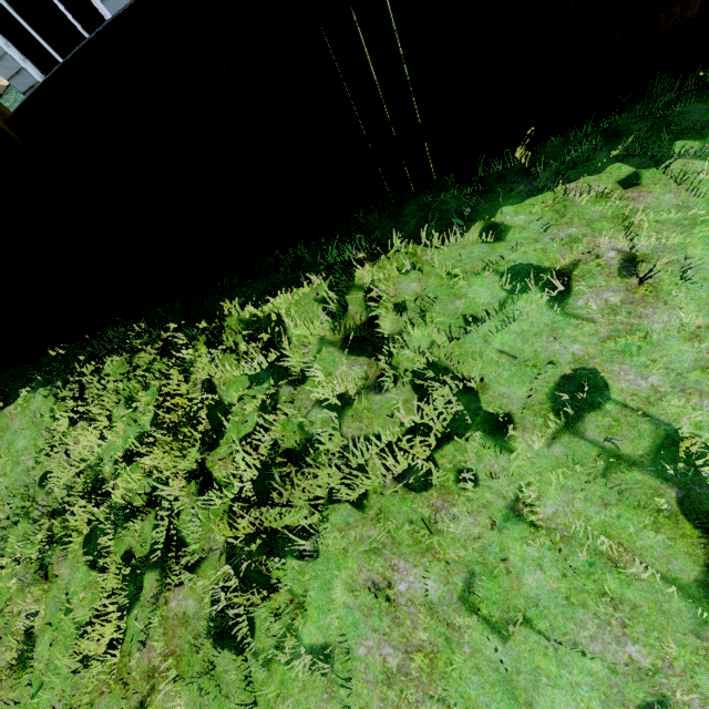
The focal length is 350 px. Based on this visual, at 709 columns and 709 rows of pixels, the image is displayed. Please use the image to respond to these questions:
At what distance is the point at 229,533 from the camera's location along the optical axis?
8.77 feet

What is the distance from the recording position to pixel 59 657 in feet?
9.10

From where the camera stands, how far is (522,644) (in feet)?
5.79

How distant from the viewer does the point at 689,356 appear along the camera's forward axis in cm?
200

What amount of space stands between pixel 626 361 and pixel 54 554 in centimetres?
501

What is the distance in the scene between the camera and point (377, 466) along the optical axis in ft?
7.59

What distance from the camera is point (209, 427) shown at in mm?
3242

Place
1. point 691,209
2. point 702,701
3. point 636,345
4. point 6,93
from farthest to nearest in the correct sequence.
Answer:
point 6,93 → point 691,209 → point 636,345 → point 702,701

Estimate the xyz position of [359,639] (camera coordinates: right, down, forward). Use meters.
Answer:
(0.03, 1.67, 2.08)

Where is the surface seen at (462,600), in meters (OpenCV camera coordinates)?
(0.60, 1.36, 1.96)

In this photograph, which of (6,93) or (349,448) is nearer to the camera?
(349,448)

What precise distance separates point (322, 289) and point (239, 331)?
96cm

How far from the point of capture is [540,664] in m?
1.73

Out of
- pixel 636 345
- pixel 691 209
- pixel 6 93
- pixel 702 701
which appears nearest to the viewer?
pixel 702 701

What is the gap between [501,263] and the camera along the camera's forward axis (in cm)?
273

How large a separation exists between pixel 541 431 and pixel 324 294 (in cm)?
196

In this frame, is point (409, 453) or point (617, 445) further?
point (409, 453)

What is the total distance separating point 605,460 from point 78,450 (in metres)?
4.72

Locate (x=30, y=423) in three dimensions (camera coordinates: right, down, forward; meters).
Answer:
(-4.13, 0.88, 4.52)

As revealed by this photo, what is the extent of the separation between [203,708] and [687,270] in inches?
160

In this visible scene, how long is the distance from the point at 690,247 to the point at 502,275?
1.09 m

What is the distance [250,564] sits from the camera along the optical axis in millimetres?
2539

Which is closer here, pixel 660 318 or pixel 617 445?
pixel 617 445
